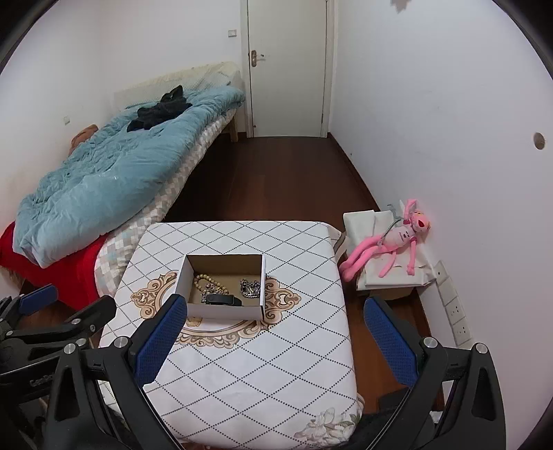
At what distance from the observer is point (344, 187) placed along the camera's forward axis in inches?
60.68

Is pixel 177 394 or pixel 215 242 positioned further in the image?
pixel 215 242

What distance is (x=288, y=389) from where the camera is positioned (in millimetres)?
308

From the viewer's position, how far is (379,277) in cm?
74.4

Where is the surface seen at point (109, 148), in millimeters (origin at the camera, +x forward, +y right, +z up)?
(1002, -1088, 570)

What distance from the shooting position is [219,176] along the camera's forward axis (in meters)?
1.663

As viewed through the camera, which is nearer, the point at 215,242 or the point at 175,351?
the point at 175,351

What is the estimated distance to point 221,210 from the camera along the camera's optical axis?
4.455 ft

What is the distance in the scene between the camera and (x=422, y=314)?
2.388ft

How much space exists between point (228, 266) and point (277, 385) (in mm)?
270

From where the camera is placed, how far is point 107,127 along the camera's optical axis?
131.2 centimetres

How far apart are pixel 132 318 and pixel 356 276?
0.773 meters

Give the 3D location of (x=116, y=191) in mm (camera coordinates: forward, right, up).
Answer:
(528, -501, 138)

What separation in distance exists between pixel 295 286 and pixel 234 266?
0.464 ft

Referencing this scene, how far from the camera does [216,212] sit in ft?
4.414

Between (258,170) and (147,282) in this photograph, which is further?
(258,170)

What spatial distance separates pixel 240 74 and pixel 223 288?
2148mm
